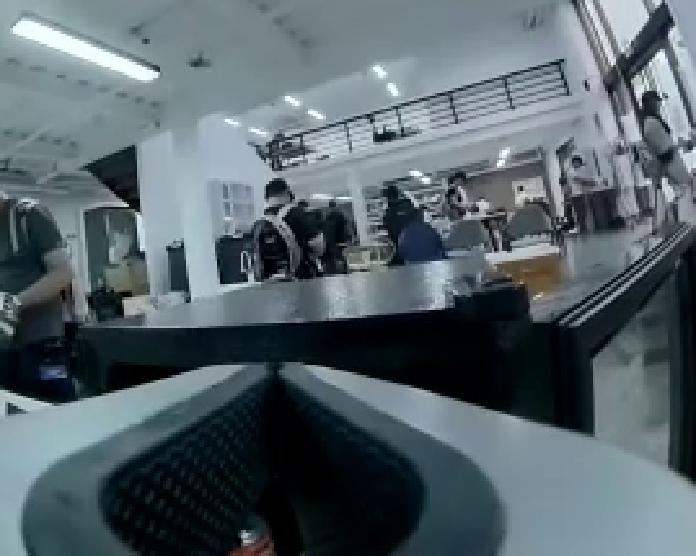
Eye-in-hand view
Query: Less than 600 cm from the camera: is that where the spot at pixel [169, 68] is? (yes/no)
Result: Yes
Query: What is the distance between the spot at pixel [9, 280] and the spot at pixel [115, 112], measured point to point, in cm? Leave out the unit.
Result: 289.4
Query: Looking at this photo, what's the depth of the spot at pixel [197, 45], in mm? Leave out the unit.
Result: 2711
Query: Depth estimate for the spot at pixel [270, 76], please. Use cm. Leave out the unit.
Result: 327.5
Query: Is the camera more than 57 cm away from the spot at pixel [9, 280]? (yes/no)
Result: Yes
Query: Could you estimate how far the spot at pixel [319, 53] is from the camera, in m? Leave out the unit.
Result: 3.132
